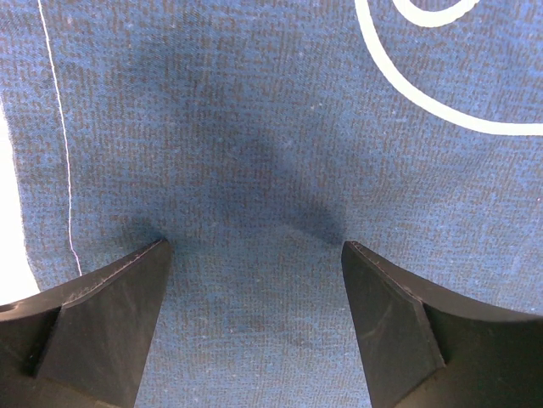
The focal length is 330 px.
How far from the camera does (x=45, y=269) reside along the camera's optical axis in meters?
0.146

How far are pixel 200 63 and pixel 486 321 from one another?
11.2 cm

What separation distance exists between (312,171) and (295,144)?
1.4 cm

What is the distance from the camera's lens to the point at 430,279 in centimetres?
16.6

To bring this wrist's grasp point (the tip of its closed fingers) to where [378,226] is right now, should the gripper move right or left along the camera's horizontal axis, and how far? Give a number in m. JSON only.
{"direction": "right", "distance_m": 0.056}

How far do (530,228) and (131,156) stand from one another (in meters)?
0.186

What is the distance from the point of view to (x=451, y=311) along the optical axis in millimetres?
69

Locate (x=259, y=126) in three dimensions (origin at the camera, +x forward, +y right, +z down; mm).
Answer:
(128, -3, -32)

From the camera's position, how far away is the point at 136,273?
0.369ft

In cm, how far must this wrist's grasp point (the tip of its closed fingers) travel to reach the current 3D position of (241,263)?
1.1

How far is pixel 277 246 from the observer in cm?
15.1

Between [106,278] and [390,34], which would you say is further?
[390,34]

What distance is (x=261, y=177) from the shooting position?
137 millimetres

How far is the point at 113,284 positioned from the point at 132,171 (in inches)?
2.04

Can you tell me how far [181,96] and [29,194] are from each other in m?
0.074

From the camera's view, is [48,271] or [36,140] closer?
[36,140]

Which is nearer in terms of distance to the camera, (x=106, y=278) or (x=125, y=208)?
(x=106, y=278)

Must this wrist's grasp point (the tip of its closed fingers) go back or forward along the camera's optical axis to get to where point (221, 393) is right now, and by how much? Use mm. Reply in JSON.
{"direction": "forward", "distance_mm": 39}

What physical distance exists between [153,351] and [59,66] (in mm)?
136

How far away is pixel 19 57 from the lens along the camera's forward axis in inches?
4.41

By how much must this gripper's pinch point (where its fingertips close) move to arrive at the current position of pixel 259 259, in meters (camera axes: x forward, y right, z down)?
(0.004, 0.001, 0.006)

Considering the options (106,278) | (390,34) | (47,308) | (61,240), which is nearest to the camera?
(47,308)

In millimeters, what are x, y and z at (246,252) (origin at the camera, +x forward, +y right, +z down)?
(151, -10, 20)

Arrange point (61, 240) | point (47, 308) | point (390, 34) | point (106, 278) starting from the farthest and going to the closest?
1. point (61, 240)
2. point (390, 34)
3. point (106, 278)
4. point (47, 308)

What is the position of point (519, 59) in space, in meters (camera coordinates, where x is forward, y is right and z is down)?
(0.126, 0.097, -0.058)

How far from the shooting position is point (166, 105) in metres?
0.123

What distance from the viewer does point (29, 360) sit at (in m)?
0.063
